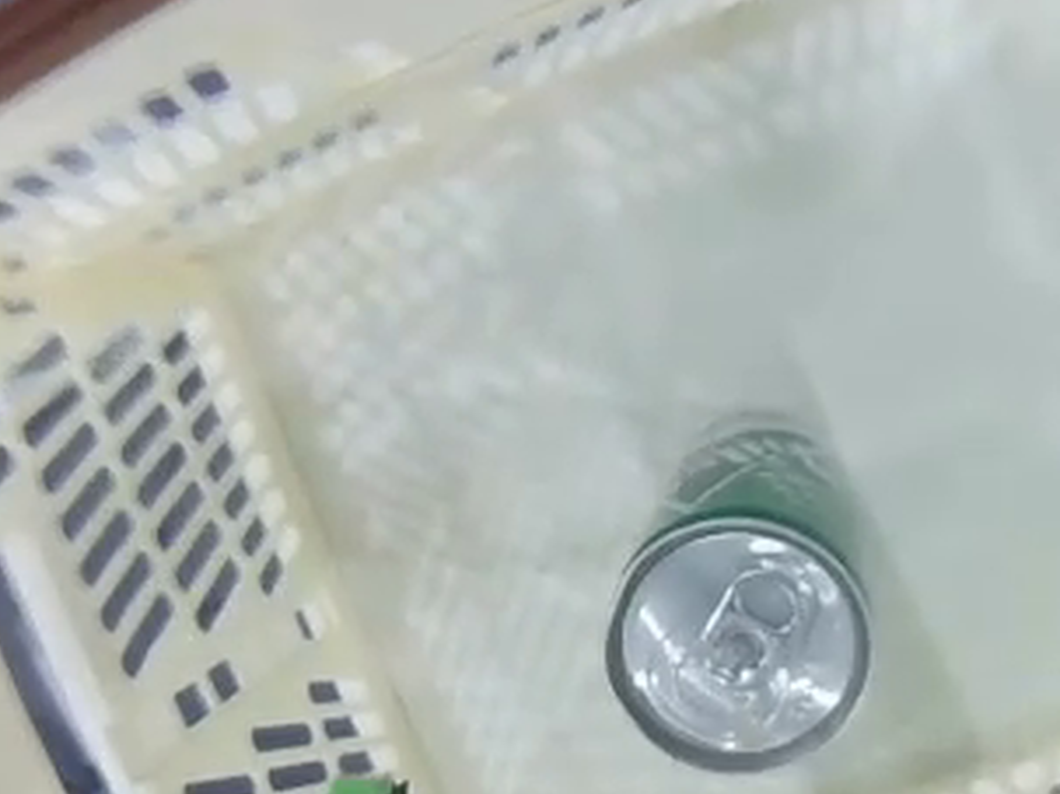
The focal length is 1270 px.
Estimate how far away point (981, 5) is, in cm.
33.4
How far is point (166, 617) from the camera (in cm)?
29.6
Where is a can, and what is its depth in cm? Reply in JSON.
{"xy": [736, 624], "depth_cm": 23.7}
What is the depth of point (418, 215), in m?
0.364
